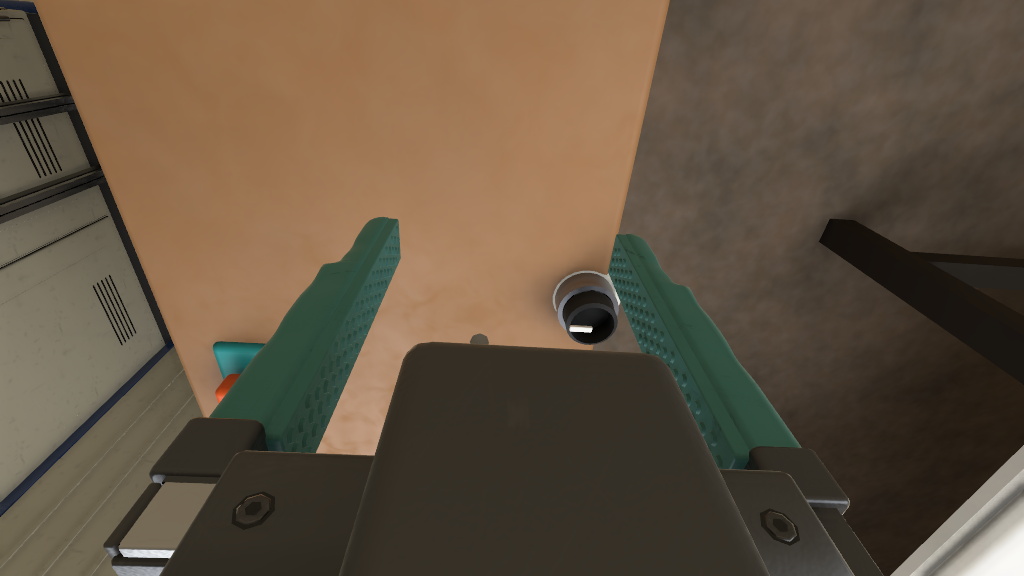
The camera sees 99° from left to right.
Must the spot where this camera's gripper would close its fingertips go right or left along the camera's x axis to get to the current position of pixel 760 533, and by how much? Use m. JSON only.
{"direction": "right", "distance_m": 0.034}

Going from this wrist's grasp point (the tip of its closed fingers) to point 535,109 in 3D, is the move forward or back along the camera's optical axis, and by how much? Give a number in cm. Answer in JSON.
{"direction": "forward", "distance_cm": 13.9}

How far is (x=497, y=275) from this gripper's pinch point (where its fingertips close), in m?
0.209

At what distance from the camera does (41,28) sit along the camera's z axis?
2.612 ft

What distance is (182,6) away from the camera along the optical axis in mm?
272

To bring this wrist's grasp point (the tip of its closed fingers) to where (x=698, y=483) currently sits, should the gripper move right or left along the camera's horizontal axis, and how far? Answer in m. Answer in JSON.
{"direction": "right", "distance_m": 0.018}

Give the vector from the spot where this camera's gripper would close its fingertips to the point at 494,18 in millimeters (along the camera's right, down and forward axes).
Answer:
(-9, -155, 110)

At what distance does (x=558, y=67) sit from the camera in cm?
29.4

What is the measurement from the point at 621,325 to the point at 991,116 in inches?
40.50

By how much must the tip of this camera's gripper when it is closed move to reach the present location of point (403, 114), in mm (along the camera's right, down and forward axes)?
(-74, -106, 139)

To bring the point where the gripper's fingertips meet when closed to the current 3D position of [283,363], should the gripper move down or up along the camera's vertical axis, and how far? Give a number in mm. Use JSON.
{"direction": "down", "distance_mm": 32}

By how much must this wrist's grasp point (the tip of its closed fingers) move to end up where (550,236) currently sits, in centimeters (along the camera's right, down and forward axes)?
(3.3, -2.6, 19.0)

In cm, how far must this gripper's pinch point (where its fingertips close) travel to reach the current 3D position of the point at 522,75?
18.1

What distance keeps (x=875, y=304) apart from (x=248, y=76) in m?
1.682

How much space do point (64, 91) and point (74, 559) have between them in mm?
843

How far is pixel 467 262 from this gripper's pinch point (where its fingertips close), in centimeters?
20.4

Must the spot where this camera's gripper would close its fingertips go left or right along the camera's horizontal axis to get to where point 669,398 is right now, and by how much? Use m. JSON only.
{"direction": "right", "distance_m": 0.018}

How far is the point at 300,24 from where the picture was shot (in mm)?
278

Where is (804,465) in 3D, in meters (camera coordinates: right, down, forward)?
(0.052, 0.031, 0.077)

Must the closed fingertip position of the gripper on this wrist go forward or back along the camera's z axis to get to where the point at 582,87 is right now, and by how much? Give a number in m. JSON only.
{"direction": "forward", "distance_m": 0.132}
